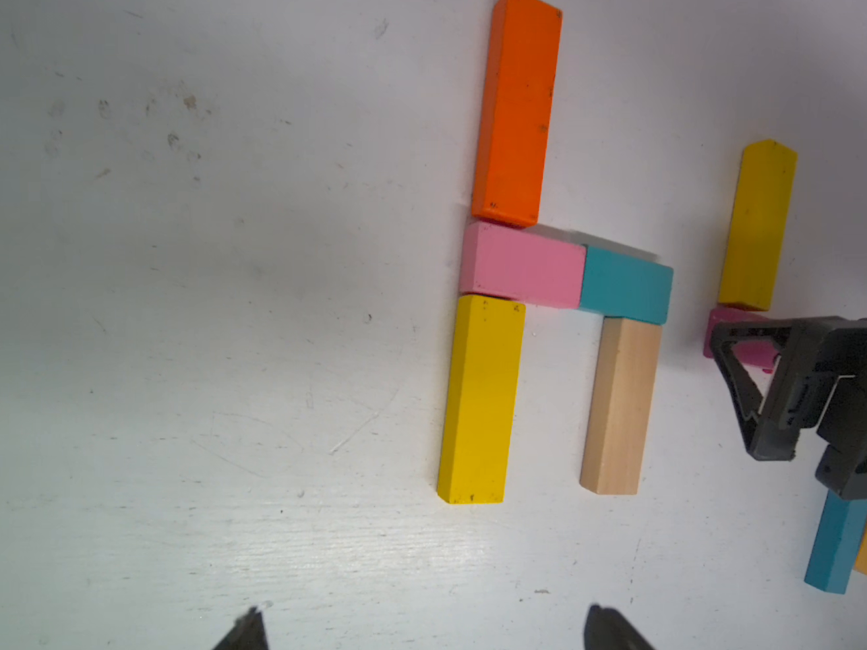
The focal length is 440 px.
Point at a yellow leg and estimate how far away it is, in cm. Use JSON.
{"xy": [479, 399], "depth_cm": 20.1}
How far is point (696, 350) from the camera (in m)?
0.268
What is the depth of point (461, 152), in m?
0.198
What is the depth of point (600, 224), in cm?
23.1
